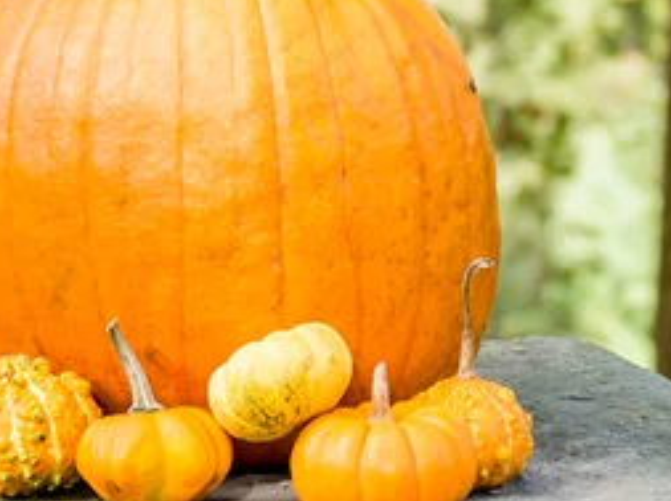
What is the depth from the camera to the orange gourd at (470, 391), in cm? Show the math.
Edges: (467, 265), (519, 477)
Actual size parallel to the image plane ≈ 24.9 cm
Apparent size = √((519 − 467)² + (477 − 265)²) = 218 px
Focal length ≈ 2020 px
Depth = focal length × actual size / apparent size = 2020 × 24.9 / 218 = 230.7 cm
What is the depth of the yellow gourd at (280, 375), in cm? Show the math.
Edges: (214, 419), (346, 342)
Actual size parallel to the image plane ≈ 16.9 cm
Apparent size = √((346 − 214)² + (419 − 342)²) = 153 px
Depth = focal length × actual size / apparent size = 2020 × 16.9 / 153 = 223.1 cm
